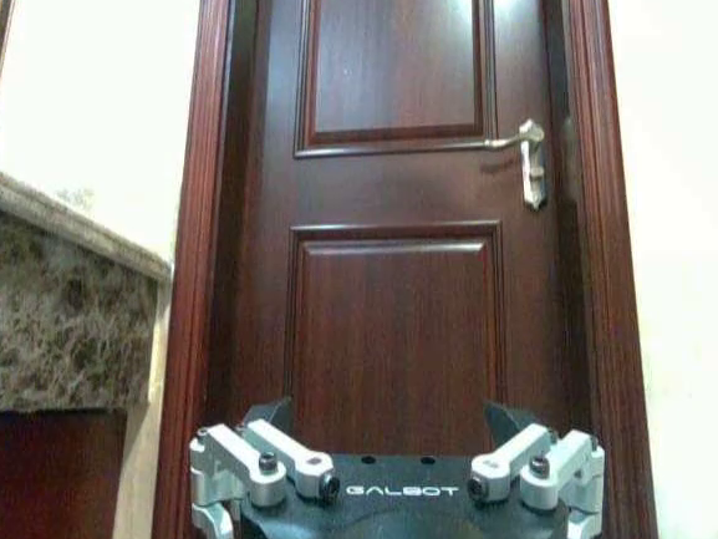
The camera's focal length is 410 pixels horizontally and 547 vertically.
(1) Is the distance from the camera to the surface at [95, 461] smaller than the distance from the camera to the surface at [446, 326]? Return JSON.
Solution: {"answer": true}
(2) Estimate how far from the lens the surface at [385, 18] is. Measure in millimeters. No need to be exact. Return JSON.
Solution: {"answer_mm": 986}
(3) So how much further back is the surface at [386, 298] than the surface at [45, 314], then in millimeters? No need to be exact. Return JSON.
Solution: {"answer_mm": 287}
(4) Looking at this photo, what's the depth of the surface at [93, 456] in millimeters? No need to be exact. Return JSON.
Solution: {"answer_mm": 686}
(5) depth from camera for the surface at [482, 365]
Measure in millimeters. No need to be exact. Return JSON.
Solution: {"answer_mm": 808}
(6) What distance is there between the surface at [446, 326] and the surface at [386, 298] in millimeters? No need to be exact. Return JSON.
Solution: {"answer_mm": 132}
